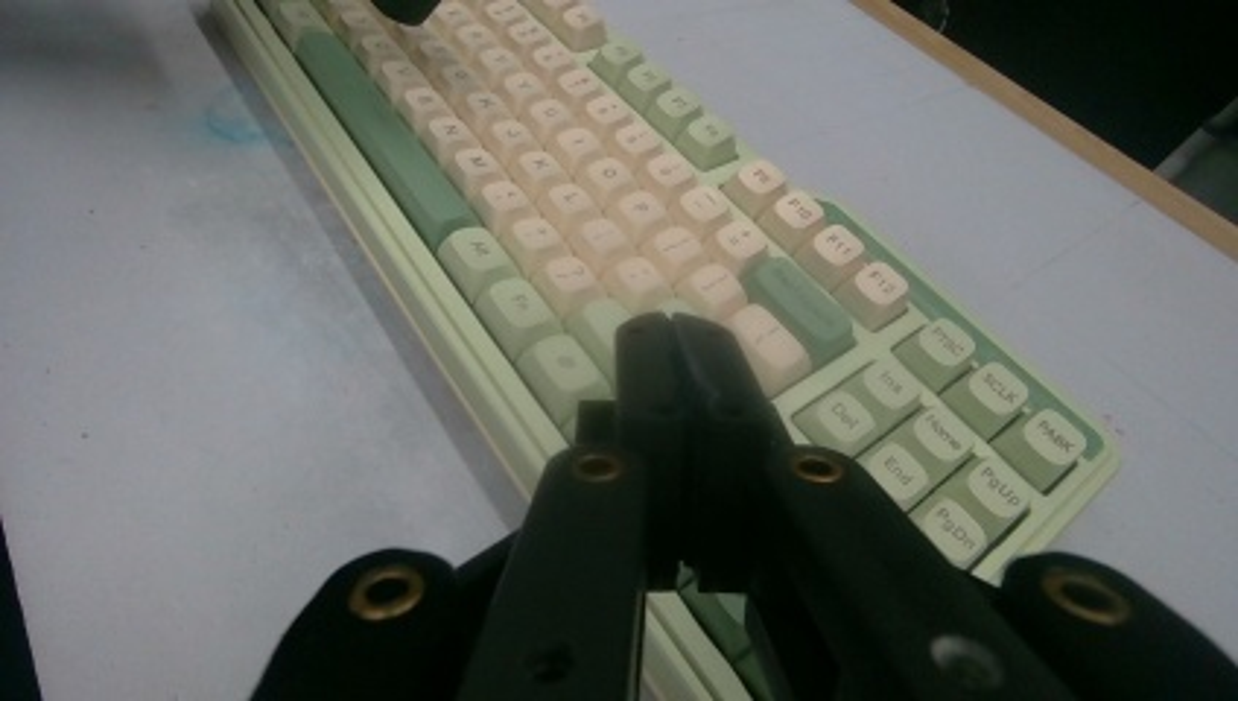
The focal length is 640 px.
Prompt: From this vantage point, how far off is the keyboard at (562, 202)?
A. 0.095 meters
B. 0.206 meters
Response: B

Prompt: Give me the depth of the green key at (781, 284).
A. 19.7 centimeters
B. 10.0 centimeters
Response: A

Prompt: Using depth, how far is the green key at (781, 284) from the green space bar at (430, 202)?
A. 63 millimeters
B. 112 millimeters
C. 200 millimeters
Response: B

